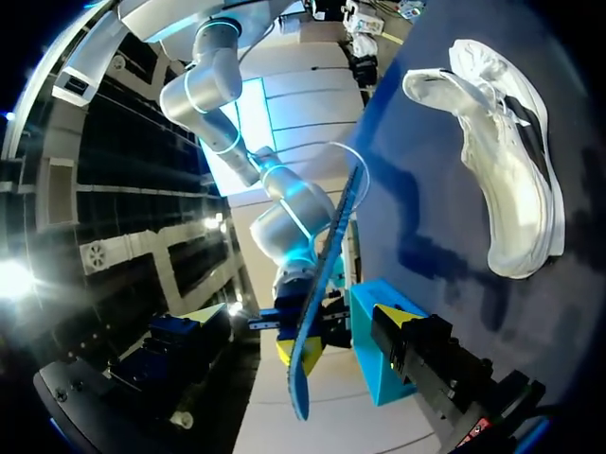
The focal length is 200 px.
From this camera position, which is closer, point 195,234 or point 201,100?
point 201,100

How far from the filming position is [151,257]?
3.078m

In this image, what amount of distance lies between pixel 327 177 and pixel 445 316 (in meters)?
2.062

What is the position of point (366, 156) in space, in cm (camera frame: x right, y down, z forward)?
(25.0, -28.8, 69.9)

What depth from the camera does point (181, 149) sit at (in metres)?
4.004

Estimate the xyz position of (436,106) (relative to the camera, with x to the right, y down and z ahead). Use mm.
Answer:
(128, -120, 130)

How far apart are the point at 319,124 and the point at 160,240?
3620 millimetres

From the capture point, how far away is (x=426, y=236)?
0.401 m

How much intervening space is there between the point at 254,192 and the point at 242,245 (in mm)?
700

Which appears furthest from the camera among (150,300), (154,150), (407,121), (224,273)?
(224,273)

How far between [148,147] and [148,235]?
6.125ft

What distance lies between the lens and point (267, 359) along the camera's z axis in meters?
2.313

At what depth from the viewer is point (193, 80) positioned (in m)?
0.276

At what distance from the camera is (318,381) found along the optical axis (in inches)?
71.71

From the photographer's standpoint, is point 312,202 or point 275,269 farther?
point 275,269

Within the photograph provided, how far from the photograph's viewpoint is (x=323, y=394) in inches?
62.87

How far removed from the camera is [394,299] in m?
0.542

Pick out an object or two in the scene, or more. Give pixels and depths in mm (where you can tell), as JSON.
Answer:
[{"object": "white shoe", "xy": [507, 180]}, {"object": "insole", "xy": [319, 282]}, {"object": "teal shoebox", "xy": [377, 365]}, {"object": "dark table", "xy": [425, 217], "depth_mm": 397}]
